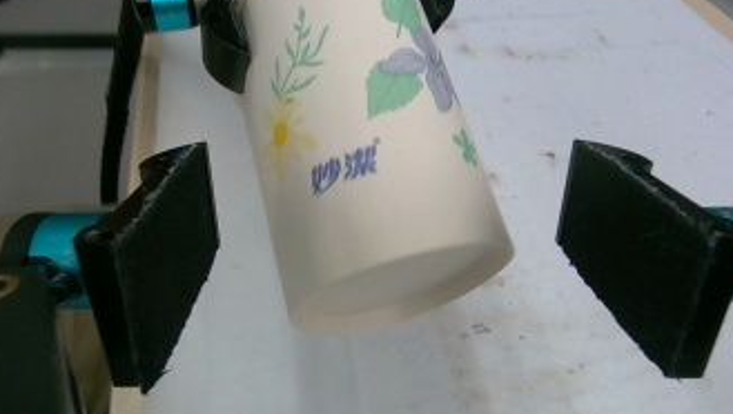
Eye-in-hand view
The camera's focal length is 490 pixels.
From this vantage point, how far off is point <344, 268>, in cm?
~9.4 cm.
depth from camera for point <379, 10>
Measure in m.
~0.108 m.
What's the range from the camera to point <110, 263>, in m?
~0.064 m.
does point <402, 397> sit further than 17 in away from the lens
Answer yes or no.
No.
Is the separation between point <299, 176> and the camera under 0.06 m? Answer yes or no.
No.
